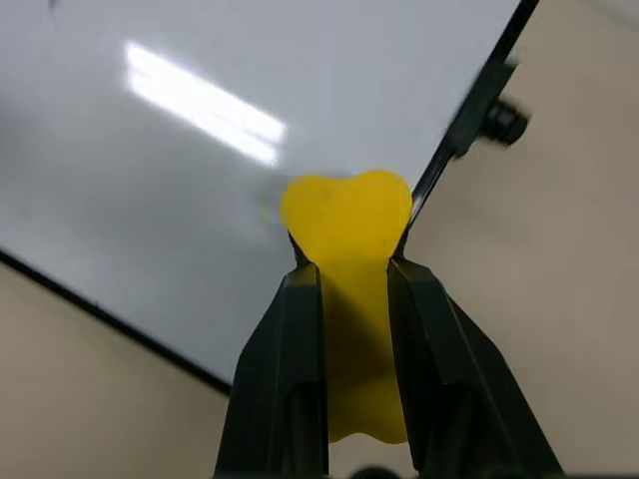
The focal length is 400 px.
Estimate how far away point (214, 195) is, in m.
0.134
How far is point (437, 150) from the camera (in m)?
0.131
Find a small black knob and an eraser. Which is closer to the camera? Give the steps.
Small black knob: pixel (502, 122), depth ≈ 12.2 cm
Eraser: pixel (345, 222), depth ≈ 9.8 cm
Comparison: 9.8 < 12.2
Closer to the camera: eraser
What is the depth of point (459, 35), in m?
0.129
